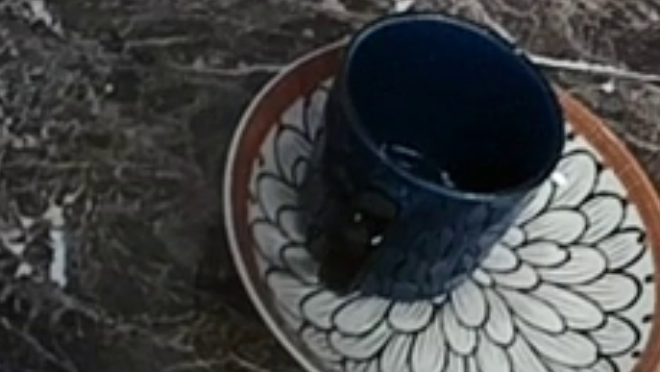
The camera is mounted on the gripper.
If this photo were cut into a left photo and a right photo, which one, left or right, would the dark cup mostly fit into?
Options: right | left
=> right
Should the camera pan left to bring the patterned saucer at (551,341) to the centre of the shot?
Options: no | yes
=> no
